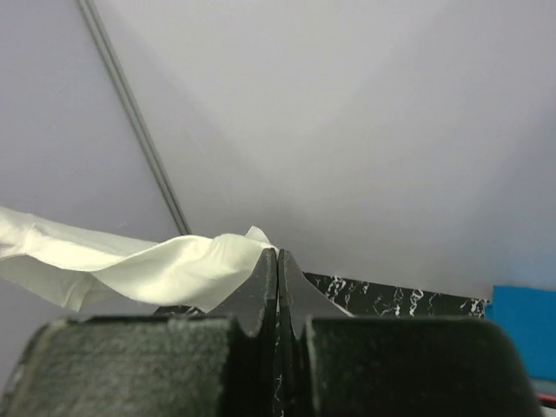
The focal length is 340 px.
> Which lies at a shorter distance from the camera: the cloth at (156, 265) or the bright blue t-shirt at (523, 326)?
In the comparison between the cloth at (156, 265) and the bright blue t-shirt at (523, 326), the closer to the camera is the cloth.
> Looking at this photo, would you say the point at (359, 144) is nearer to the camera than the point at (138, 235)? Reply YES or NO.
YES
> i need the depth for the point at (170, 187)
The point at (170, 187) appears at a camera distance of 110.6 centimetres.
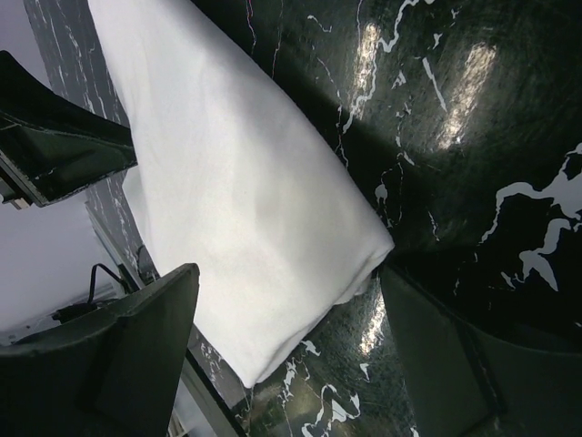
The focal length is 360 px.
> Which lies at a shorter distance from the camera: the point at (370, 157) or the point at (166, 316)?
In the comparison between the point at (370, 157) and the point at (166, 316), the closer to the camera is the point at (166, 316).
> Looking at this photo, would you say the white t-shirt at (236, 191) is nearer to the camera than the point at (549, 193)? Reply YES or NO.
NO
> i need the depth for the point at (469, 414)
The point at (469, 414) appears at a camera distance of 7.7 centimetres.
